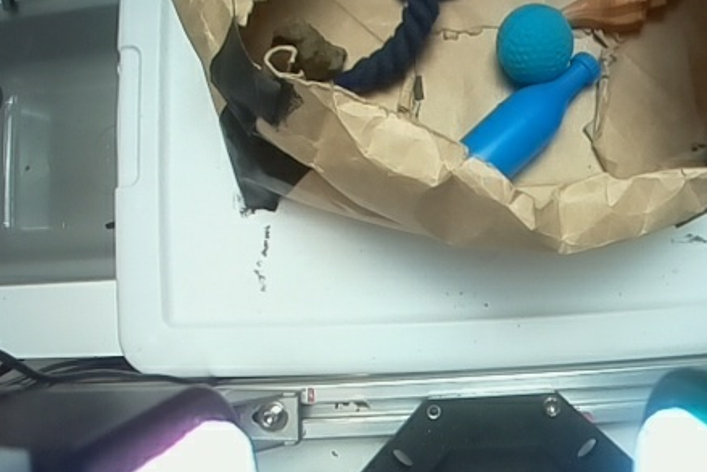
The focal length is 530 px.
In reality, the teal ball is 4.0 cm wide.
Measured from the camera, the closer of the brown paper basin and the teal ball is the brown paper basin.
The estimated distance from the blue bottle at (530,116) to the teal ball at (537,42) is 3.9 cm.
